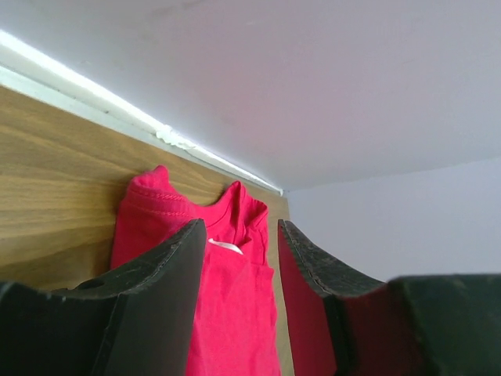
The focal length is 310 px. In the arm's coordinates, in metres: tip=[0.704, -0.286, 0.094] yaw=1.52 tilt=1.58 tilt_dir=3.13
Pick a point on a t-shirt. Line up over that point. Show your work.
T-shirt: pixel (233, 336)
Where the gripper would land: (141, 243)
Gap right in the image: about 0.143 m
Gap up in the image: about -0.008 m
Image right, in the arm's axes = (cos(yaw), sin(yaw)) = (cos(1.52), sin(1.52)) = (0.051, 0.999)
Image up, in the arm's axes = (-sin(yaw), cos(yaw)) = (-0.999, 0.051)
Move = gap right * image right + gap up * image up = 0.143 * (0.051, 0.999) + (-0.008) * (-0.999, 0.051) = (0.015, 0.142) m
New position = tip + move = (0.704, -0.286) + (0.015, 0.142) = (0.719, -0.144) m
Distance to move = sqrt(0.015^2 + 0.142^2) = 0.143 m
Lined up before the move (within 0.02 m)? 0.143 >= 0.02, so no
